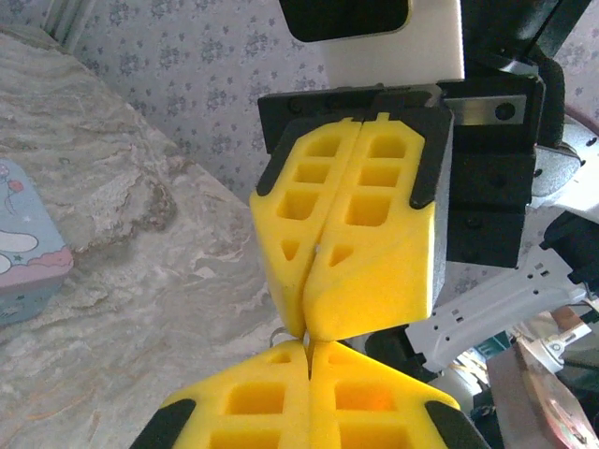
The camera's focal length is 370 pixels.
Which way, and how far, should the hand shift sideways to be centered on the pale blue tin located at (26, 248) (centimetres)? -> left by 22.4 cm
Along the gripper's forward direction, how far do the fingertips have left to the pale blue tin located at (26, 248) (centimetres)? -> roughly 18.1 cm
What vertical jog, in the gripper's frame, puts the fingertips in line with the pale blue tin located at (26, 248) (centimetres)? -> down by 6.9 cm
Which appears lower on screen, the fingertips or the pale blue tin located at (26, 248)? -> the fingertips
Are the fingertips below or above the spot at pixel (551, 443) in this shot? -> above
